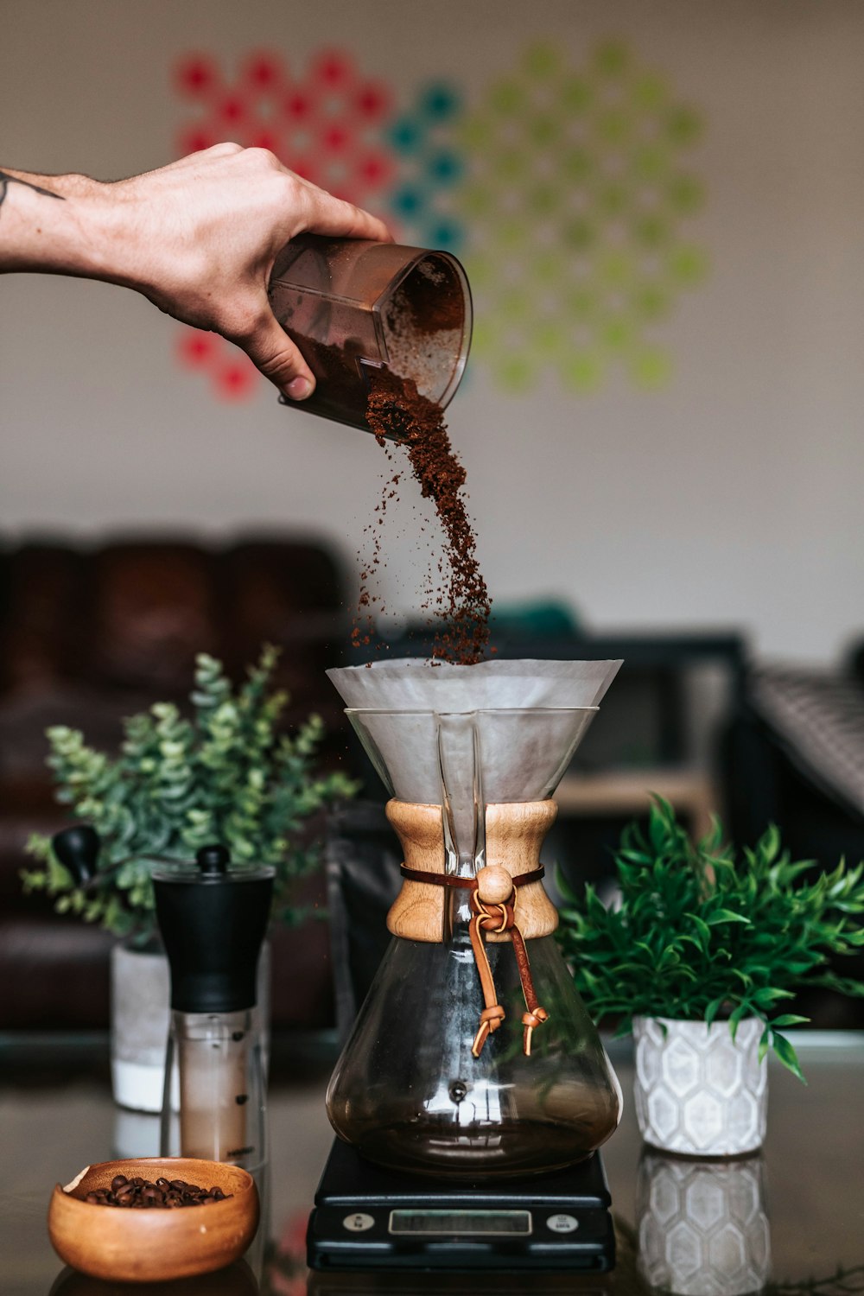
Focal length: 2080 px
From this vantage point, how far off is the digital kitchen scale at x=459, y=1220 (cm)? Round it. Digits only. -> 87
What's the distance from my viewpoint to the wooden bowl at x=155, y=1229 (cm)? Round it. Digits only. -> 84
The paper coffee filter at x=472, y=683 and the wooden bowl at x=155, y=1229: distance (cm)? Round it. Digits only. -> 26
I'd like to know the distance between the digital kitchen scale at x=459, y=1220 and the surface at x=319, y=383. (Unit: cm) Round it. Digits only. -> 43
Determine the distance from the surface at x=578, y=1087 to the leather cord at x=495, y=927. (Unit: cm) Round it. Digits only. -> 8
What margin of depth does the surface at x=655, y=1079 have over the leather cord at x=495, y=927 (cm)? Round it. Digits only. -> 16
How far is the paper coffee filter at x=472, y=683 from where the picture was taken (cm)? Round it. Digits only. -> 89
